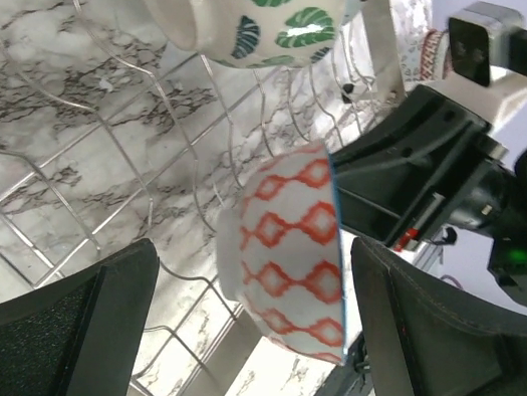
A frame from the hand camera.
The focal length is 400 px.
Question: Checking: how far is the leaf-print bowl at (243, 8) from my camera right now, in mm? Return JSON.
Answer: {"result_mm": 156}

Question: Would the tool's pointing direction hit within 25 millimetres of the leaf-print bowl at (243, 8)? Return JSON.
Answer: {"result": false}

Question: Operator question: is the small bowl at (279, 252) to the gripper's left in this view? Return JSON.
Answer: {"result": false}

